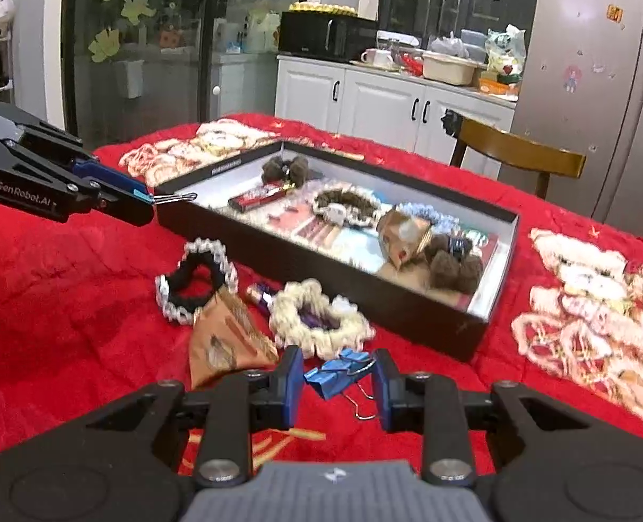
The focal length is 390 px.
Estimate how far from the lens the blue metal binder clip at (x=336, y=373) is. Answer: 13.5 centimetres
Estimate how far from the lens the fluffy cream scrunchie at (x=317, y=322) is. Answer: 26.8 centimetres
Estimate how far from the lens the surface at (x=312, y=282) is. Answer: 28.0 centimetres
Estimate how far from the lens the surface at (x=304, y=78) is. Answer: 202.1 centimetres
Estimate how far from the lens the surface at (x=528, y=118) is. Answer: 120.3 centimetres
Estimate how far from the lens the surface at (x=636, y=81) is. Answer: 89.8 centimetres
